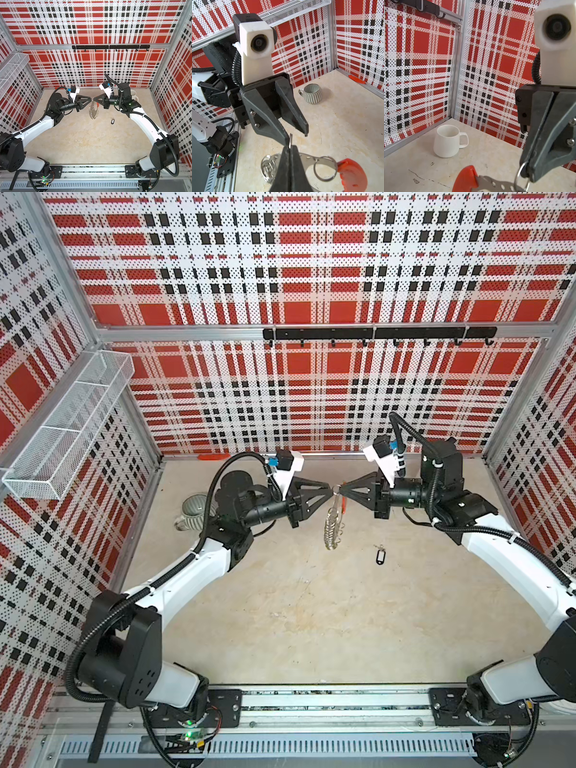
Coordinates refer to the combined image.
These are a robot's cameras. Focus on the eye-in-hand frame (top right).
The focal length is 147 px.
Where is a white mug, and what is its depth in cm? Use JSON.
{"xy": [447, 141], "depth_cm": 51.8}
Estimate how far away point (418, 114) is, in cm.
65.7
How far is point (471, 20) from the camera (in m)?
0.670
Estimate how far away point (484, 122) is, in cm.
81.8
